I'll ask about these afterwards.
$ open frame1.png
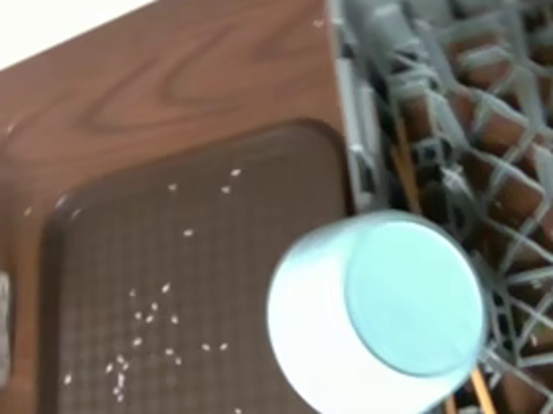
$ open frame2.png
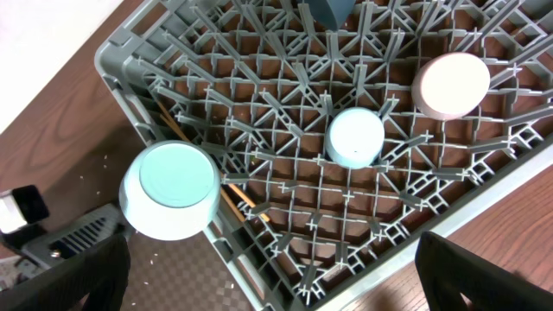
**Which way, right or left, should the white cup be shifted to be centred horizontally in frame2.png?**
right

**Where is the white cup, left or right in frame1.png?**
right

